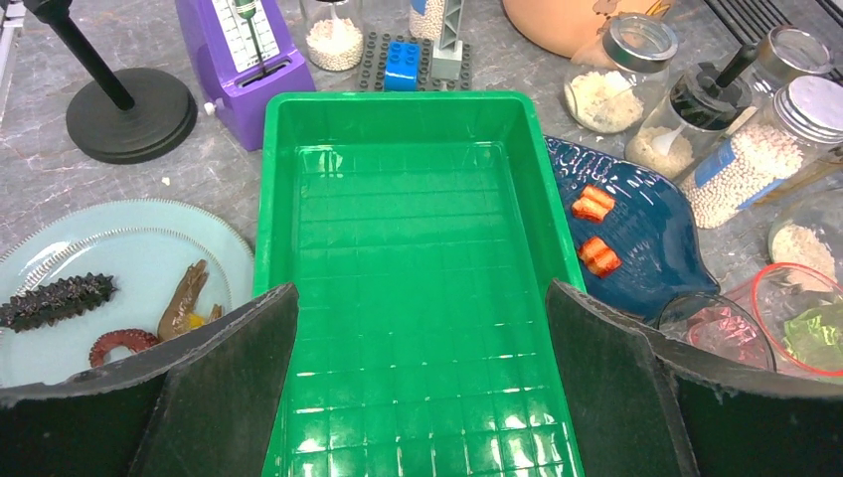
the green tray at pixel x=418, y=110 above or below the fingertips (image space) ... above
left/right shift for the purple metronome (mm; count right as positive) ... -155
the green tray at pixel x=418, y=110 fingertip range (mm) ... 295
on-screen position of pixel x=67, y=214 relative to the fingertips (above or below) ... above
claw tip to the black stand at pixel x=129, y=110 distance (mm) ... 415
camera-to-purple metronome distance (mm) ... 366
